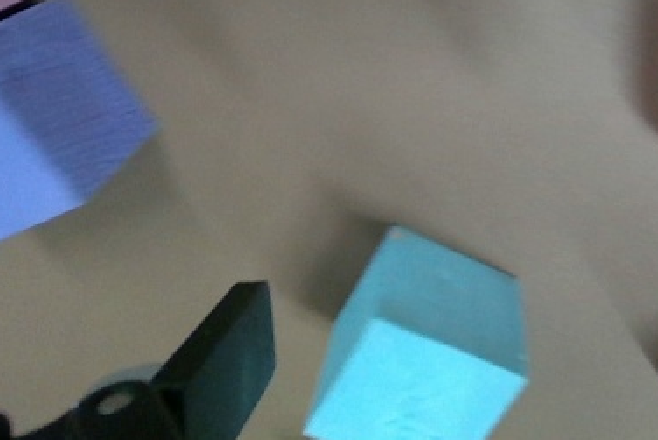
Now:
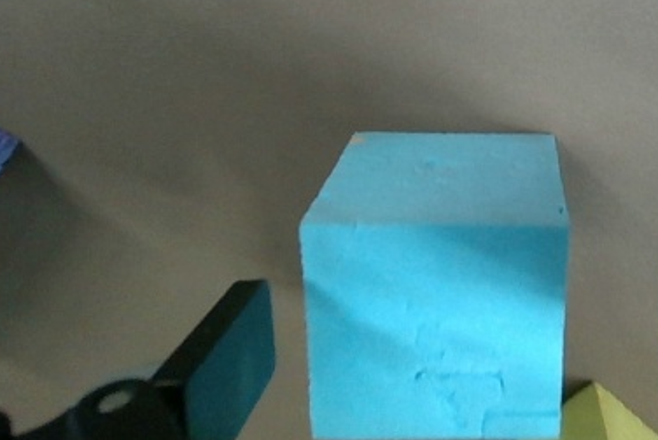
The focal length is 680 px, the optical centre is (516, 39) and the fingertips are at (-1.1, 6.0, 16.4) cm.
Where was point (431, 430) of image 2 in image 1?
out of view
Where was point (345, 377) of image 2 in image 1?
[346, 405]
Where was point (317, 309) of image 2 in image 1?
[343, 357]
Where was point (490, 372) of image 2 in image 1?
[433, 436]
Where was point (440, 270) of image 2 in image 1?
[434, 369]
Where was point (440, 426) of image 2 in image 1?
out of view
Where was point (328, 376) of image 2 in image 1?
[335, 401]
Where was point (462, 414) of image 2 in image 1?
out of view
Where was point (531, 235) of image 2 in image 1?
[500, 372]
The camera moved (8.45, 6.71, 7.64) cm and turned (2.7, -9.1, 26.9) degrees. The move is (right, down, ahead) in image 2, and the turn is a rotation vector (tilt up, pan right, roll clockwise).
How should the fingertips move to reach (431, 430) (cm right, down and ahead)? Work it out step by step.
In image 1: out of view, so can't triangulate
Depth by eye: about 16.4 cm
Right of the camera = (x - centre x) * depth / focal length = (431 - 516) * 16.4 / 680 = -2.0 cm
Down from the camera = (y - centre y) * depth / focal length = (430 - 39) * 16.4 / 680 = 9.4 cm
Offset = (right, down, depth) - fingertips = (-2.0, 9.4, 16.4) - (-1.1, 6.0, 16.4) = (-0.9, 3.4, 0.0) cm
Between the fingers? no
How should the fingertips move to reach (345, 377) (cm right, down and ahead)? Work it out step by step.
In image 1: (346, 405)
Lens distortion: small
With the camera's turn undone = (346, 405) rotated by (-2.7, 9.1, -26.9) degrees = (644, 457)
Shift in x = 644 - 345 = 299 px
Pixels from centre = 644 - 516 = 128 px
Depth = (focal length * move right - pixels from centre * move ahead) / shift = (680 * 8.45 - 128 * 7.64) / 299 = (5746 - 977.92) / 299 = 4768.08 / 299 = 15.9 cm
Right of the camera = (x - centre x) * depth / focal length = (345 - 516) * 15.9 / 680 = -4.0 cm
Down from the camera = (y - centre y) * depth / focal length = (377 - 39) * 15.9 / 680 = 7.9 cm
Offset = (right, down, depth) - fingertips = (-4.0, 7.9, 15.9) - (-1.1, 6.0, 16.4) = (-2.9, 1.9, -0.5) cm
Between the fingers? no
